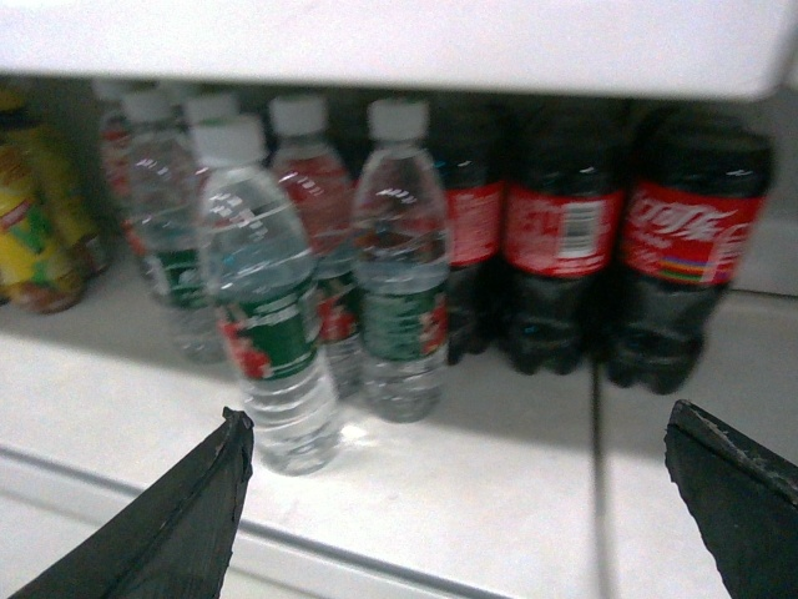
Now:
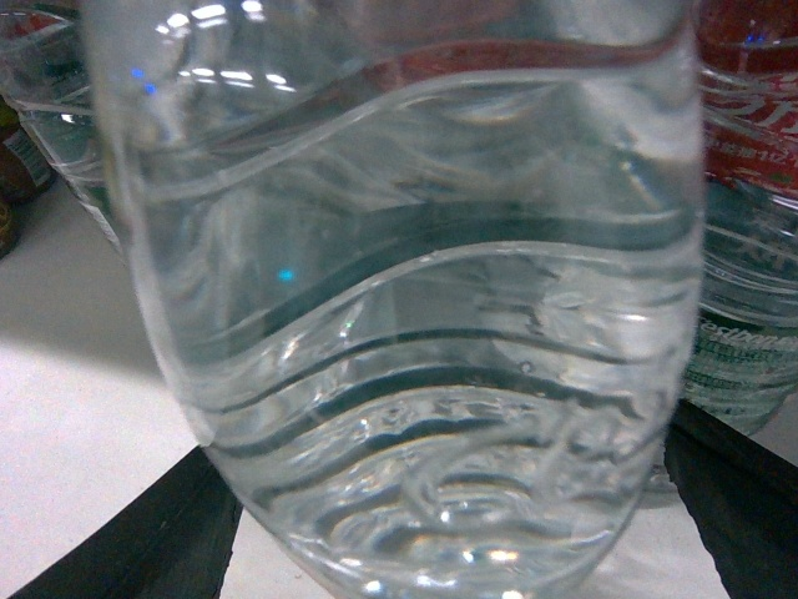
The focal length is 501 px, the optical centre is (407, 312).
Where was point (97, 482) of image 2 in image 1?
[123, 410]
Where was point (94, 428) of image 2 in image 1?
[124, 389]
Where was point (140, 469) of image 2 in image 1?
[147, 406]
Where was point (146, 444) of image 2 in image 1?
[151, 396]
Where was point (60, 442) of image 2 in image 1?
[105, 394]
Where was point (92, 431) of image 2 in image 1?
[123, 390]
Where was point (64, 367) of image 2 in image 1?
[109, 363]
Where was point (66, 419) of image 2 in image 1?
[109, 385]
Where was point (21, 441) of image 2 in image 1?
[84, 393]
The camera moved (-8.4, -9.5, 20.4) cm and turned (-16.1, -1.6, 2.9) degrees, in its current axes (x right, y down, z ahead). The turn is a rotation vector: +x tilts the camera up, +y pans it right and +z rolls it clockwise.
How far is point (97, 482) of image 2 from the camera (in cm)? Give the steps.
Match in image 1: (123, 410)
Lens distortion: small
Without the rotation = (123, 410) rotated by (16.1, 1.6, -2.9) degrees = (148, 281)
Parallax in y = 281 - 482 = -201 px
Pixels from centre = 281 - 312 = -31 px
Depth = (focal length * move down - pixels from centre * move ahead) / parallax = (501 * (-9.5) - (-31) * 20.4) / (-201) = (-4759.5 - (-632.4)) / (-201) = -4127.1 / (-201) = 20.5 cm
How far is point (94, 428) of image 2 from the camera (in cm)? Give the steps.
Match in image 1: (124, 389)
Lens distortion: small
Without the rotation = (124, 389) rotated by (16.1, 1.6, -2.9) degrees = (145, 261)
Parallax in y = 261 - 428 = -167 px
Pixels from centre = 261 - 312 = -51 px
Depth = (focal length * move down - pixels from centre * move ahead) / parallax = (501 * (-9.5) - (-51) * 20.4) / (-167) = (-4759.5 - (-1040.4)) / (-167) = -3719.1 / (-167) = 22.3 cm
